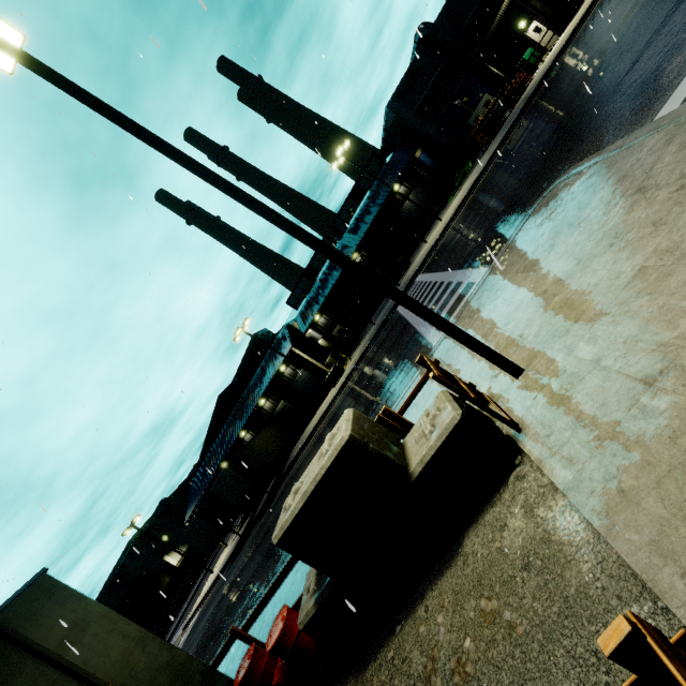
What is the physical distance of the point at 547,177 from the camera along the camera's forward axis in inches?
395

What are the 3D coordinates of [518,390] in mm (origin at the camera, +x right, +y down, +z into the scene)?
(2453, 668, 4801)

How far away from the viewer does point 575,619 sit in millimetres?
2662

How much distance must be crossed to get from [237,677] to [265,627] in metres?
3.91

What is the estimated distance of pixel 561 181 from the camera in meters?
7.96

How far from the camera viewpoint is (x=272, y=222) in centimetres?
480

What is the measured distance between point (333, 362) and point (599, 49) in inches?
1082

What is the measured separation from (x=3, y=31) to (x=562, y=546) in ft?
34.1

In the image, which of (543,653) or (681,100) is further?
(681,100)

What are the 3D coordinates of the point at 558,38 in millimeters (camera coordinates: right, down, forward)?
(16608, -23449, 26375)

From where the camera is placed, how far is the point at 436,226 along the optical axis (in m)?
30.5

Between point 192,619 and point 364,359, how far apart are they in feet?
93.2

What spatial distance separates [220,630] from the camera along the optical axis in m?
16.1

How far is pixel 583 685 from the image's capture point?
2.38 meters

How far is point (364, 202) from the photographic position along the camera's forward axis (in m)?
42.0

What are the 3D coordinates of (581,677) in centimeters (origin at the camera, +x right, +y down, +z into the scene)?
(168, 236, 241)

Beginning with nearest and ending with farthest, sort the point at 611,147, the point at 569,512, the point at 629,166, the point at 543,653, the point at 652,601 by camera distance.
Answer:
the point at 652,601 < the point at 543,653 < the point at 569,512 < the point at 629,166 < the point at 611,147

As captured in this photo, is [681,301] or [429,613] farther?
[429,613]

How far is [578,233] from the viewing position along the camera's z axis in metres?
5.82

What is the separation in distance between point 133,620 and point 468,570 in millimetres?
83834

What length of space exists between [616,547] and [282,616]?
4.98m

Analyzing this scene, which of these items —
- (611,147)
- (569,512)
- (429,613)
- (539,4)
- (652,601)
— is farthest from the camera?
(539,4)

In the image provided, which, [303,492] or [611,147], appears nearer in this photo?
[303,492]
